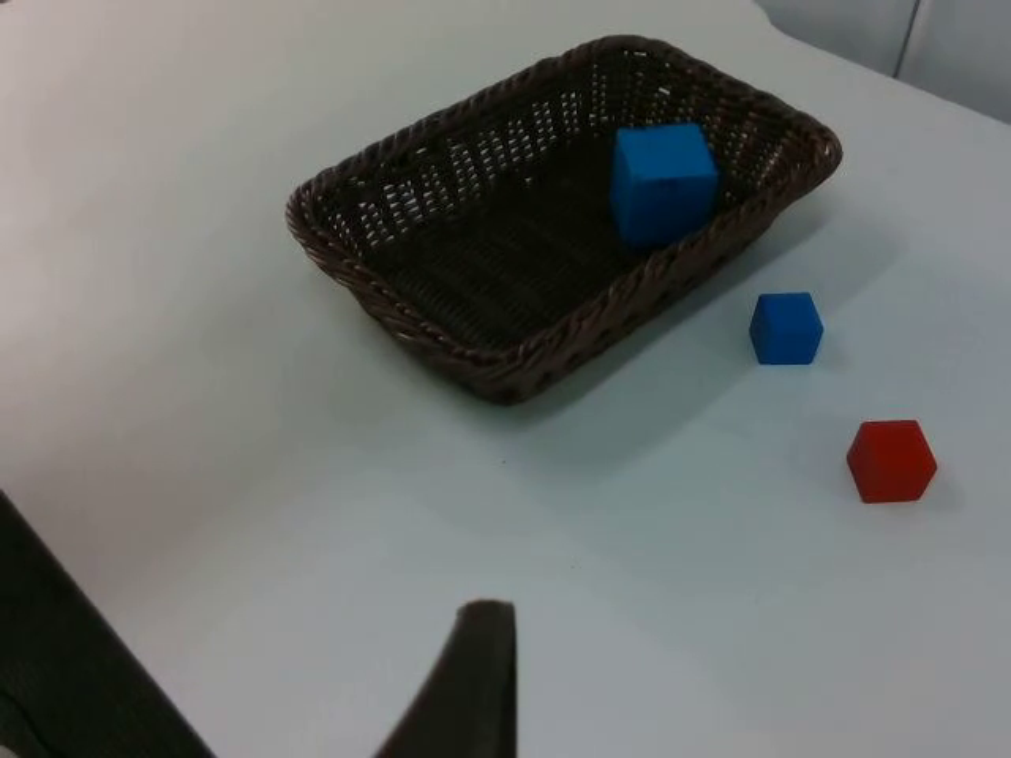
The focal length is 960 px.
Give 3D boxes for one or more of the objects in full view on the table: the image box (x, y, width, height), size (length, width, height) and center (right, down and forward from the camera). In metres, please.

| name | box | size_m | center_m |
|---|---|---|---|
| red cube | [847, 420, 90, 84] | [0.031, 0.031, 0.029] | [0.187, 0.044, 0.473] |

